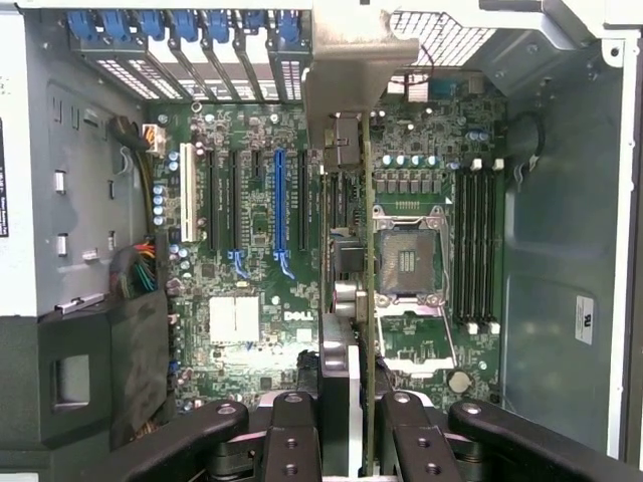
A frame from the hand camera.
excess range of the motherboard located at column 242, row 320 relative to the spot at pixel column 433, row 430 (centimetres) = 26.9
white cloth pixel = not found
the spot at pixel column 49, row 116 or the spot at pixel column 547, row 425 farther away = spot at pixel column 547, row 425
